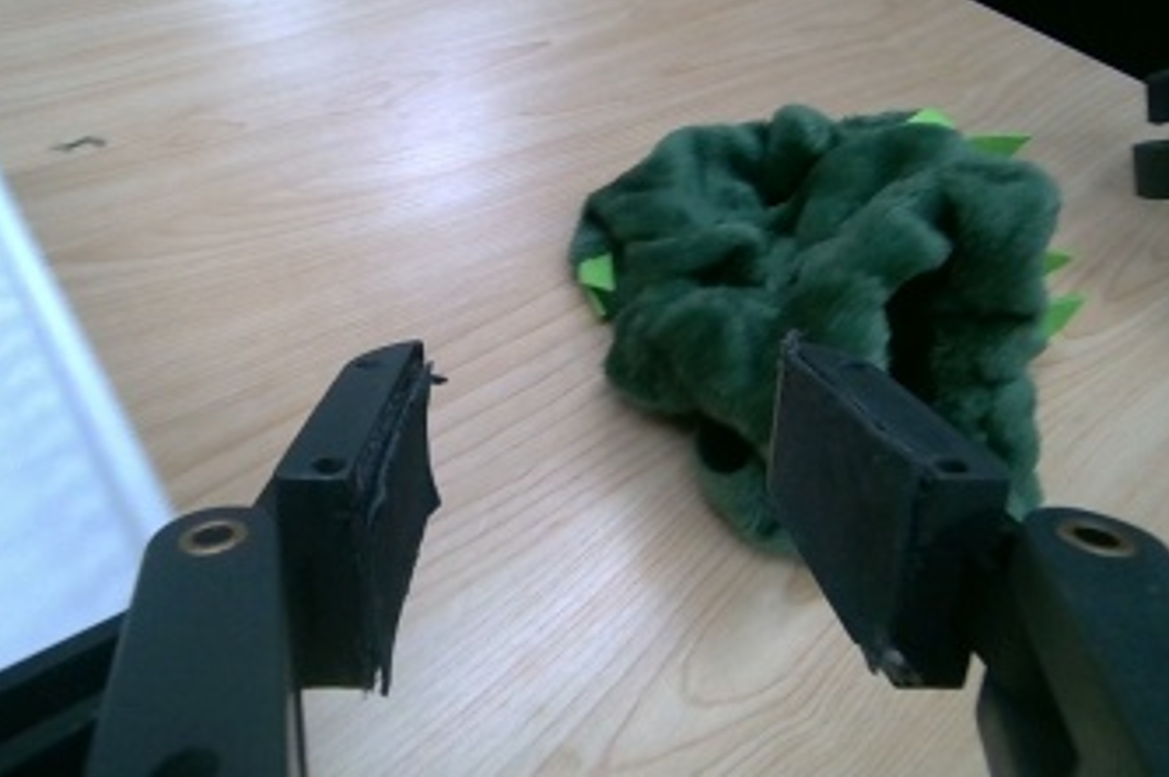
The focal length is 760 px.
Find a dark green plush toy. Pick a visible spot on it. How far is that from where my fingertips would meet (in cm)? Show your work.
Where the fingertips would meet: at (587, 407), depth ~ 11.4 cm
Dark green plush toy: at (852, 229), depth ~ 19.7 cm
Forward = object depth - fingertip depth = 19.7 - 11.4 = 8.3 cm
Right of the fingertips ~ 7.6 cm
Down from the fingertips ~ -4.1 cm
Total distance = sqrt(forward**2 + right**2 + down**2) = sqrt(8.3**2 + 7.6**2 + (-4.1)**2) = 12.0 cm
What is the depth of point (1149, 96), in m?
0.364
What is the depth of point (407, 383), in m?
0.095
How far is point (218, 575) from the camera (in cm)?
6.2
